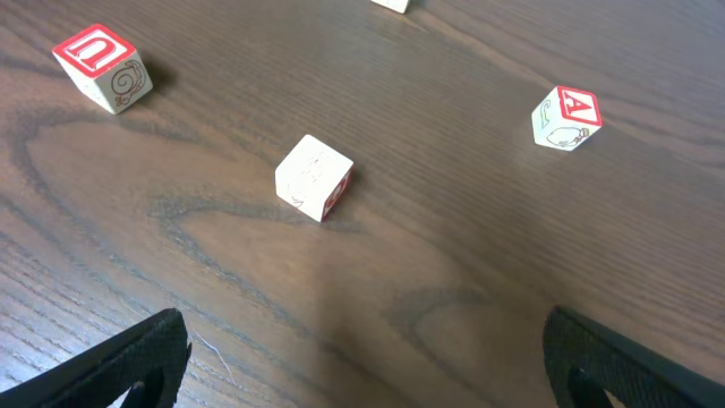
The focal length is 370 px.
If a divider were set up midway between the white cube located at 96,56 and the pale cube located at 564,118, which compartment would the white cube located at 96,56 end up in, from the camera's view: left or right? Left
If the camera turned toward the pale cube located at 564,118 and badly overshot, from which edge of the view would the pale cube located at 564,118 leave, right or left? Left
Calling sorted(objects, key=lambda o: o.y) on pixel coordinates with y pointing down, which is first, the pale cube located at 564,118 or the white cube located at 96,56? The white cube
